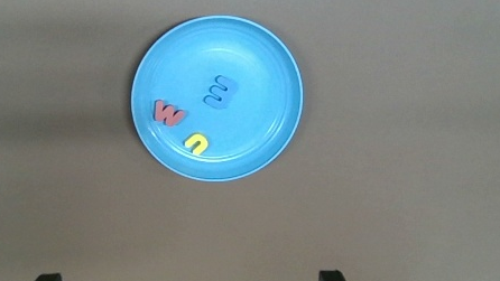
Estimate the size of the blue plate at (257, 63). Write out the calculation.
Physical size ≈ 19.7 cm
Opposite edges: (131, 99), (303, 99)
Size in pixels = 303 − 131 = 172 px
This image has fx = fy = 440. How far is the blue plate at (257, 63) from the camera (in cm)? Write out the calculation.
Depth = focal length × physical size / size in pixels = 440 × 19.7 / 172 = 50.4 cm
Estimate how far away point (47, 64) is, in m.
0.484
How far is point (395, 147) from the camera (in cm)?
56.7
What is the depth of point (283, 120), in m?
0.522
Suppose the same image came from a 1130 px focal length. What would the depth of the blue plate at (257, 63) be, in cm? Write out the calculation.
Depth = focal length × physical size / size in pixels = 1130 × 19.7 / 172 = 129.4 cm
